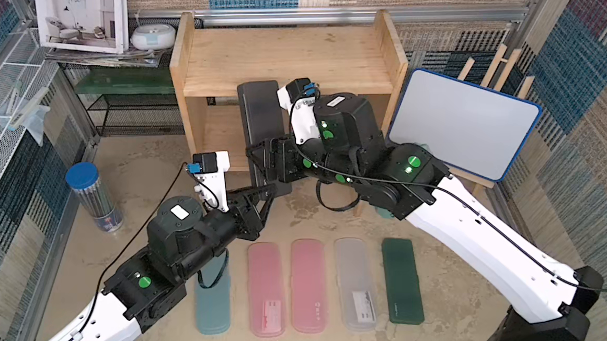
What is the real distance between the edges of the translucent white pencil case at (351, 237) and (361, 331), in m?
0.22
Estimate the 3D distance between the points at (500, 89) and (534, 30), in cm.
20.4
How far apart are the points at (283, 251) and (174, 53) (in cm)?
53.4
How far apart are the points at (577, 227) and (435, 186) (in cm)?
62.7
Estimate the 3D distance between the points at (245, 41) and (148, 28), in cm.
28.5
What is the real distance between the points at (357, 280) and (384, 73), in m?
0.48
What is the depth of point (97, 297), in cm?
49.3
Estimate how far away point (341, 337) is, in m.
0.85
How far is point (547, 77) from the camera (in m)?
0.93
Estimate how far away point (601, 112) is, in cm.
78.2
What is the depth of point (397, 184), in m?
0.45
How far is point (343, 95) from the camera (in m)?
0.50
